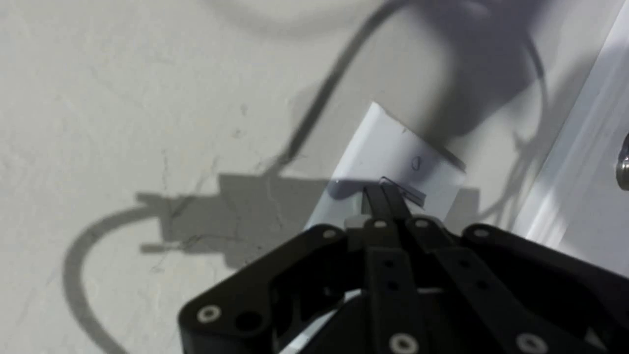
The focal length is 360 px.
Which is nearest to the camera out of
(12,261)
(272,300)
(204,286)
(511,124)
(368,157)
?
(272,300)

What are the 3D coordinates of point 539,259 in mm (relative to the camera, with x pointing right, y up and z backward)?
(66, -24, -106)

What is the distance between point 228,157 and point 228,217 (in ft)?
0.083

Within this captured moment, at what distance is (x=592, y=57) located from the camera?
247mm

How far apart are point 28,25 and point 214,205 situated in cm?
8.3

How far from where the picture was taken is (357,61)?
0.538 ft

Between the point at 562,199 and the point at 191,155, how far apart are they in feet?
0.803

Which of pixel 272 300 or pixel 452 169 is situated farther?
pixel 452 169

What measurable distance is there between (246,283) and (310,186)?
75 mm

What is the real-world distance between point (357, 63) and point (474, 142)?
0.091 metres

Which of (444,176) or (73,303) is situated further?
(444,176)

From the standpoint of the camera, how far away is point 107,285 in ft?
0.444

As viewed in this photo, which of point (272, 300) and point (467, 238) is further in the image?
point (467, 238)

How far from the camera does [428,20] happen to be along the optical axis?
178 mm

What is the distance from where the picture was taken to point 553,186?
239 mm

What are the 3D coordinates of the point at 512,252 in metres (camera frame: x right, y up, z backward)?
(0.060, -0.023, -0.111)

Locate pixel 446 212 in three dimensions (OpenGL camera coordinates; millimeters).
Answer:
(74, -20, -205)

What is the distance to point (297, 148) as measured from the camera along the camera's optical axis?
0.159 metres

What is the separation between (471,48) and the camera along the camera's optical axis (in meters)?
0.194

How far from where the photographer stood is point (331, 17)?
0.506ft

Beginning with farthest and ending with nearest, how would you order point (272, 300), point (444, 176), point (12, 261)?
point (444, 176), point (12, 261), point (272, 300)

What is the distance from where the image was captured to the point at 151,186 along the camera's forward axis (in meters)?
0.135

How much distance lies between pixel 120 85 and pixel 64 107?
19 mm
